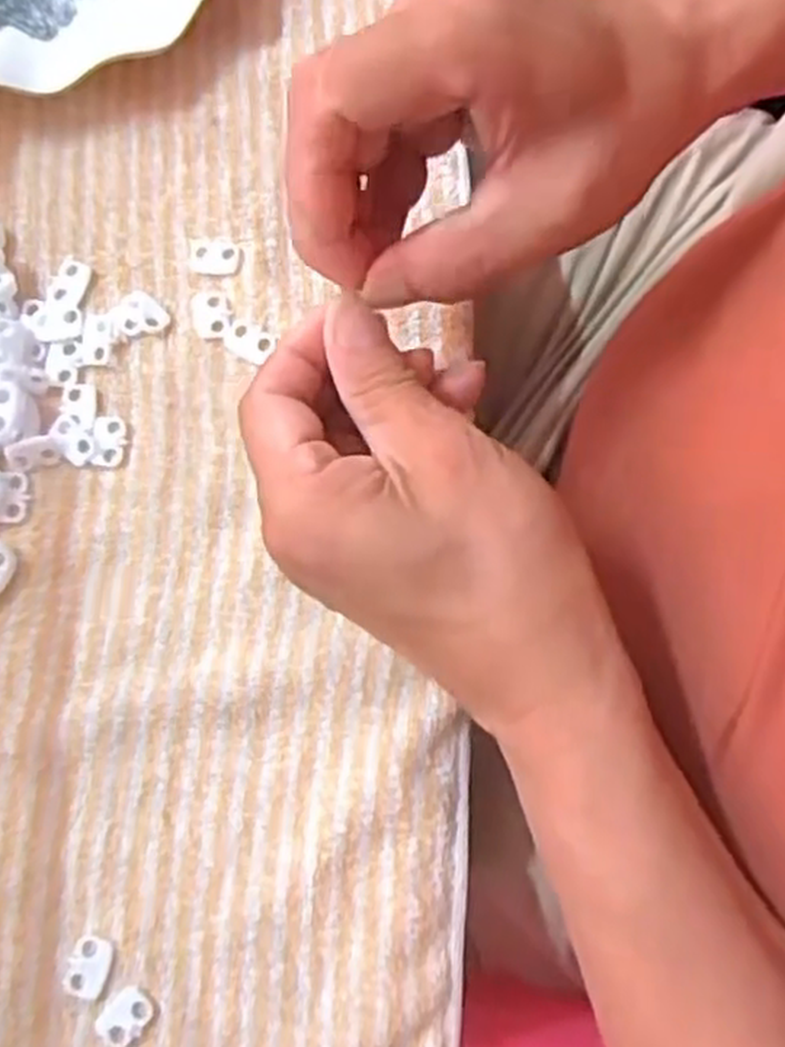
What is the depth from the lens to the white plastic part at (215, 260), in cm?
35.8
